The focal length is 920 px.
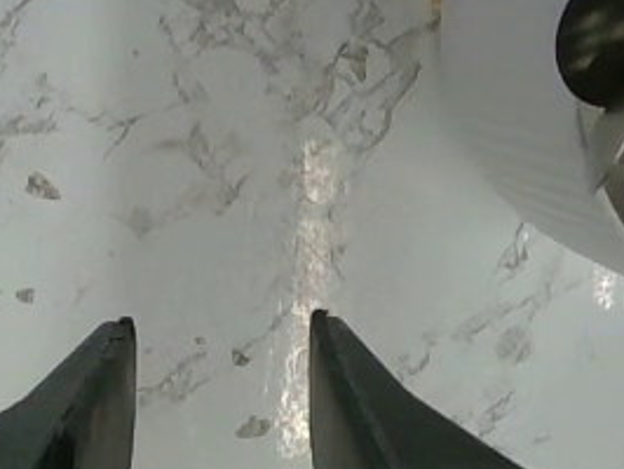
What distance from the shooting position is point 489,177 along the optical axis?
0.297m

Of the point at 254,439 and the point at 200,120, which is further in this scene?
the point at 254,439

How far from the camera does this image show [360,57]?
286 mm

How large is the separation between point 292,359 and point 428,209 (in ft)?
0.216

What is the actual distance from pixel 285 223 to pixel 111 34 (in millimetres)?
79

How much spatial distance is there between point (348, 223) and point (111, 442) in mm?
187

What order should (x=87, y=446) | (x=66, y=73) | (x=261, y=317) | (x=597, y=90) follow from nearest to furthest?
(x=87, y=446)
(x=597, y=90)
(x=66, y=73)
(x=261, y=317)

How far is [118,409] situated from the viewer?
123mm

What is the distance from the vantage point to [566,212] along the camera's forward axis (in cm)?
23.4

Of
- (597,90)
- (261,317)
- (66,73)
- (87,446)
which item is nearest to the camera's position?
(87,446)

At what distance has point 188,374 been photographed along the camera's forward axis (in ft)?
0.962

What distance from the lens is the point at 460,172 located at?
303 millimetres

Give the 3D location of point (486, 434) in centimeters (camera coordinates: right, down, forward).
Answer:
(6.0, 7.0, 32.7)

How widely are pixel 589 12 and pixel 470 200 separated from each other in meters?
0.119

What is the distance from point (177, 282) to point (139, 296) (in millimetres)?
12

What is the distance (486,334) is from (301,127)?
0.317 ft

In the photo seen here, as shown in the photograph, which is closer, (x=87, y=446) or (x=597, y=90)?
(x=87, y=446)

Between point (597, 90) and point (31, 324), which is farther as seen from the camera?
point (31, 324)

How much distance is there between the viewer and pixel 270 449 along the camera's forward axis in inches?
12.05

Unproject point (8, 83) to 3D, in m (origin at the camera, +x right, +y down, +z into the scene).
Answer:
(-0.088, -0.044, 0.260)

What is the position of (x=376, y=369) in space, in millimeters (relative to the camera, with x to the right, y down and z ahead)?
(8, 17, 120)

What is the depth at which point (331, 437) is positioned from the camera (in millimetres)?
120

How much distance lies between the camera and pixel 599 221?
0.216m
